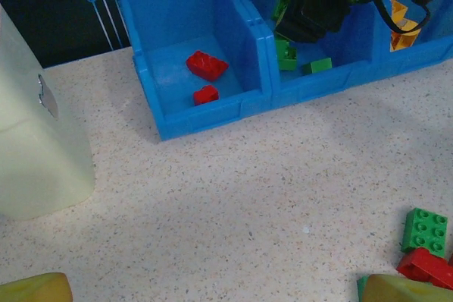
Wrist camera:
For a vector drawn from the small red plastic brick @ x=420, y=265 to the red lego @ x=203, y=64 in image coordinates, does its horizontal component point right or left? left
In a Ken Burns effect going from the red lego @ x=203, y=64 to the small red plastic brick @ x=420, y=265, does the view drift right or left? right
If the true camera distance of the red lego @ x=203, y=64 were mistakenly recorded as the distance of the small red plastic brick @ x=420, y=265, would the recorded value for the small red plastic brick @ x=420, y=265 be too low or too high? too high
